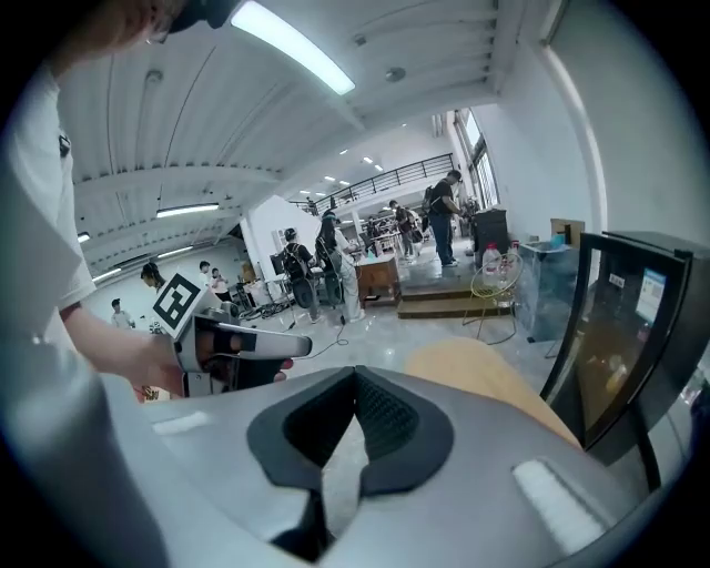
Please tell me whether the tabletop @ (476, 373) or the spot at (437, 239) is farther from the camera. Answer in a sentence.
Checking the tabletop @ (476, 373) against the spot at (437, 239), the farther from the camera turns out to be the spot at (437, 239).

Say whether the spot at (284, 276) sits closer to the lens than the spot at (255, 151) does.
no

Estimate the camera's range to the spot at (375, 311). Report lengths in feet. Answer in a sentence.
The spot at (375, 311) appears at a camera distance of 8.6 ft.

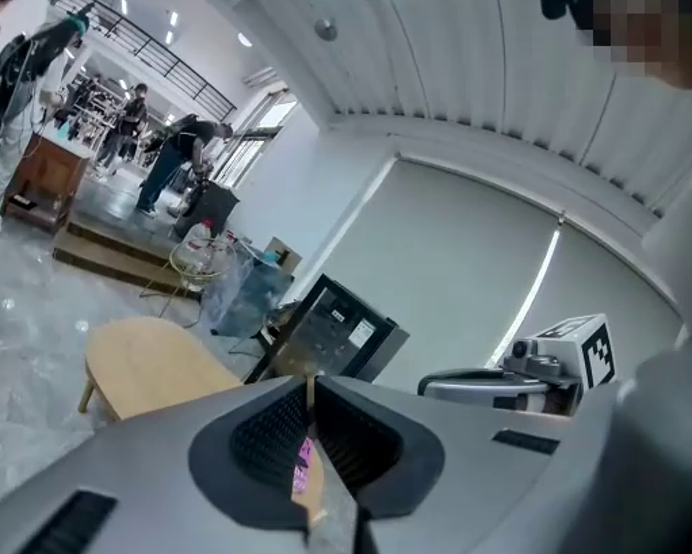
Please tell me whether the table @ (149, 369) or the spot at (190, 287) is farther from the camera. Answer in a sentence.
Checking the table @ (149, 369) against the spot at (190, 287), the farther from the camera turns out to be the spot at (190, 287).

Say whether the spot at (382, 222) sits closer to the lens than the spot at (470, 293) does.
no

Estimate the camera's range to the spot at (356, 175). Report lengths in feet. Answer in a sentence.
The spot at (356, 175) appears at a camera distance of 6.8 ft.

